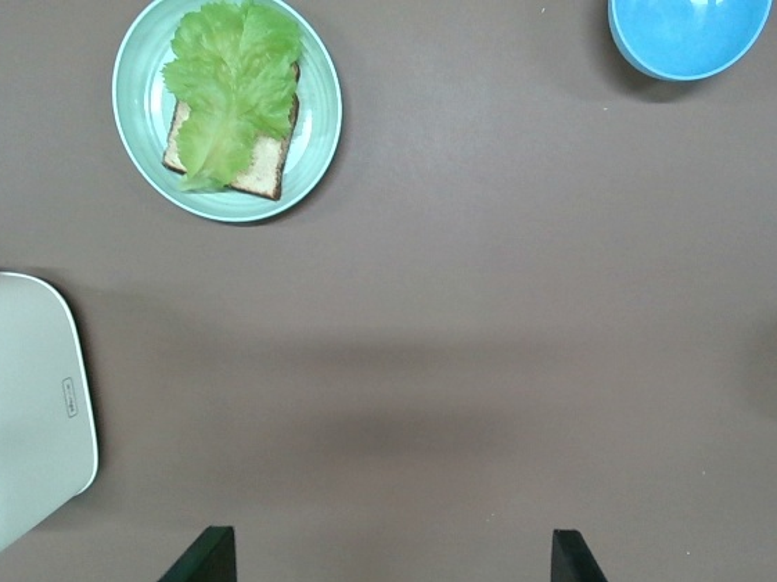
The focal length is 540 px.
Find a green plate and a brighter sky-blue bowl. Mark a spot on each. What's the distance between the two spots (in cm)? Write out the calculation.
Green plate: at (135, 125), depth ≈ 47.6 cm
Brighter sky-blue bowl: at (689, 31), depth ≈ 48.2 cm
Gap in the image plane ≈ 50.6 cm
Depth gap = 48.2 − 47.6 = 0.6 cm
Total distance = √(gap in the image plane² + depth gap²) = √(50.6² + 0.6²) = 50.6 cm
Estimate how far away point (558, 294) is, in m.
0.535
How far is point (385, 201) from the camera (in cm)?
51.3
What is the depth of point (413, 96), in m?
0.496
